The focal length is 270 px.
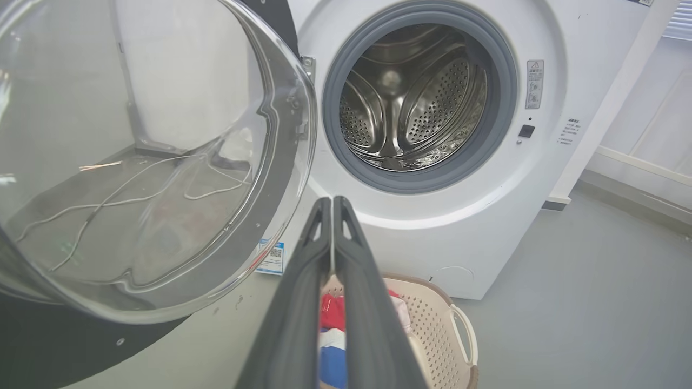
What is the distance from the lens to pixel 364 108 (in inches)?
33.21

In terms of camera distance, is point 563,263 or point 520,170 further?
point 563,263

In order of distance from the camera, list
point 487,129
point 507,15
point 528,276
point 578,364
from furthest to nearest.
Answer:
point 528,276, point 578,364, point 487,129, point 507,15

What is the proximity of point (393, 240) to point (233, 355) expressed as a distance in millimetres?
412

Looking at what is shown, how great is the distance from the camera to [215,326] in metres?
0.58

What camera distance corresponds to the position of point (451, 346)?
19.49 inches

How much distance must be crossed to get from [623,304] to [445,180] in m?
0.81

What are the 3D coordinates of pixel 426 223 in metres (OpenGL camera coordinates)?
(0.182, -0.081, -0.579)

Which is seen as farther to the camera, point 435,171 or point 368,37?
point 435,171

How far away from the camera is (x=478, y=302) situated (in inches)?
28.74

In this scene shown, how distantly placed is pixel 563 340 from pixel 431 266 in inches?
16.33

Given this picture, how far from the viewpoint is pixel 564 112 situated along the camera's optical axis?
0.44 meters

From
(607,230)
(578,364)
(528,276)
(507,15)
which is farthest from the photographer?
(607,230)

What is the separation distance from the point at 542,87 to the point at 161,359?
872mm

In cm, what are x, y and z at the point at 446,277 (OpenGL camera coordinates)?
(25.9, -22.7, -65.8)

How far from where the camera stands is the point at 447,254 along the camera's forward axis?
2.020ft

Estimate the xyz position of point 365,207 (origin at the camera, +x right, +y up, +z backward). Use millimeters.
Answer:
(47, -43, -576)

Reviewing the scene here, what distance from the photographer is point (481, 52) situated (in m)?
0.43

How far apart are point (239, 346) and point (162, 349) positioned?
6.06 inches

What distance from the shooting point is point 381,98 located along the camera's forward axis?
0.82 m

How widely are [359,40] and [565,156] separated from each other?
0.43 m

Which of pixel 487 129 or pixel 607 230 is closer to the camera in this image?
pixel 487 129

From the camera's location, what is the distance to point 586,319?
2.344ft
